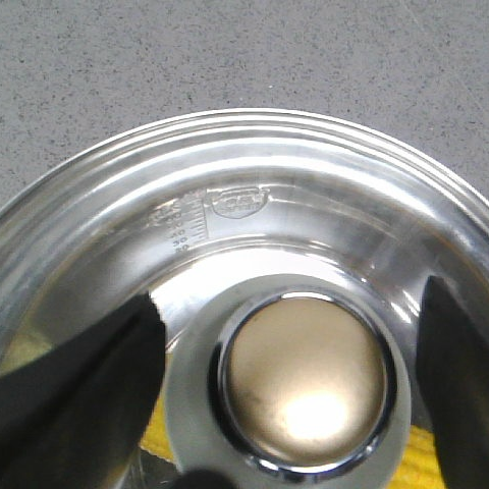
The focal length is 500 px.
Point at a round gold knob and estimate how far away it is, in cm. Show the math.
Pixel: (305, 377)
Endpoints: (305, 294), (305, 466)
Apparent size = 466 − 294 = 172 px
Actual size ≈ 3.9 cm
Distance from the camera = focal length × actual size / apparent size = 500 × 3.9 / 172 = 11.3 cm
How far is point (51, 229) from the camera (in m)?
0.19
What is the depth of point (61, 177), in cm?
19.1
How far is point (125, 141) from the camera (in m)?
0.20
